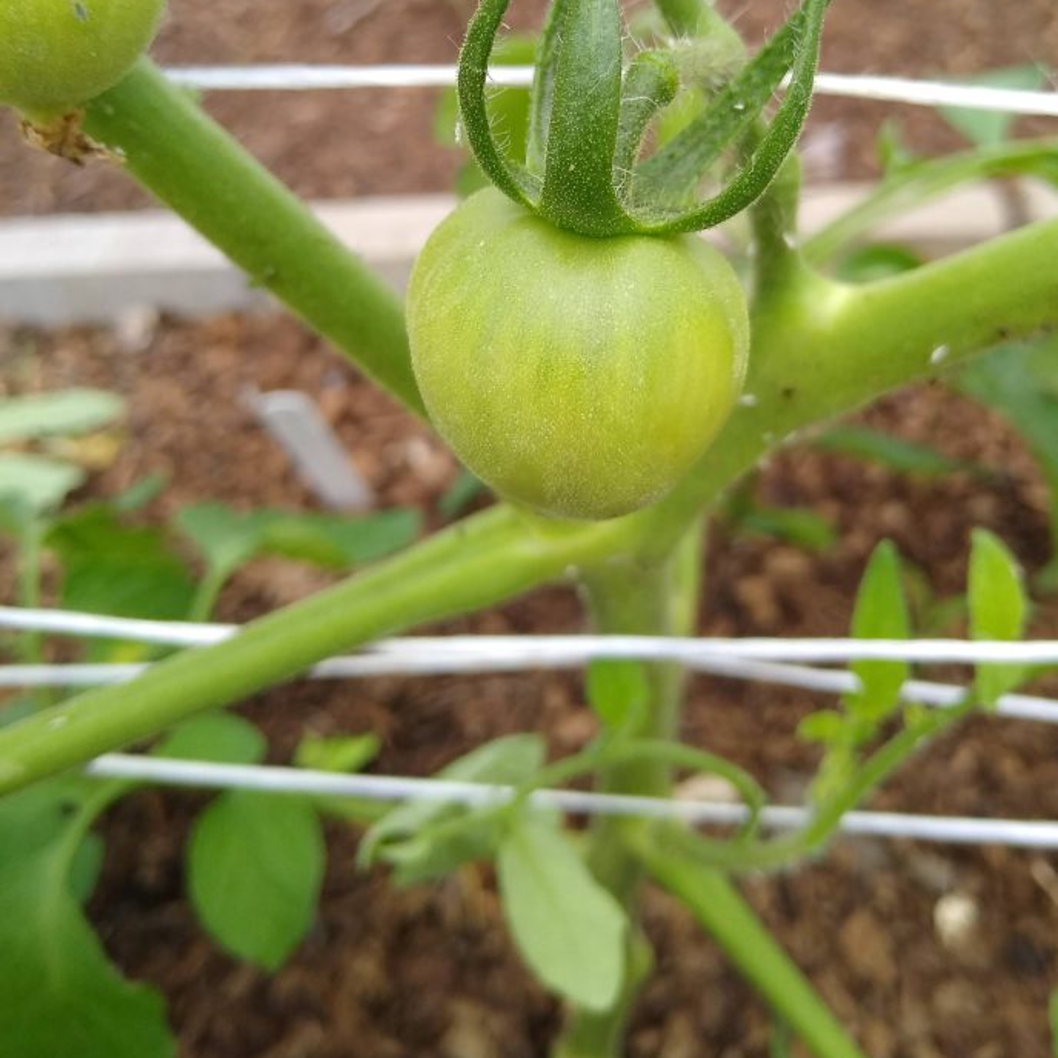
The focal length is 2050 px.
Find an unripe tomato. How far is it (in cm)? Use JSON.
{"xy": [574, 354], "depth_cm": 14.6}
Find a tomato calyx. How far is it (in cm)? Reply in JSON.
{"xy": [629, 99], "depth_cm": 15.5}
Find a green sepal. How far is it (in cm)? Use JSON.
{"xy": [588, 71], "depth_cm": 14.2}
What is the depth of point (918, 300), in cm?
19.2
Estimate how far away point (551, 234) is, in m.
0.150
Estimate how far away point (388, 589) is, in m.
0.206
